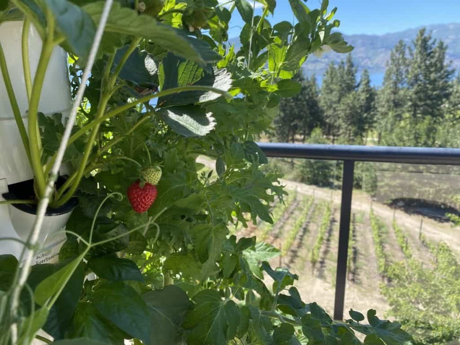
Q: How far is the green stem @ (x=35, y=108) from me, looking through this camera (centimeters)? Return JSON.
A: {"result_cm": 55.6}
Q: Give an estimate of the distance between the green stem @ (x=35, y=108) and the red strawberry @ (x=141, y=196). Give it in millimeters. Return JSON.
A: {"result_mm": 164}
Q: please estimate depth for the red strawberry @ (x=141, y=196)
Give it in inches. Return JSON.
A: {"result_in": 26.4}
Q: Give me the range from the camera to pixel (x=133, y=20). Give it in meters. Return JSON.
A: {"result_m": 0.456}
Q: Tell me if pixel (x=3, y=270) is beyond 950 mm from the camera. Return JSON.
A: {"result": false}
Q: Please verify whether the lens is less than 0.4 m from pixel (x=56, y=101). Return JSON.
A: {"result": false}
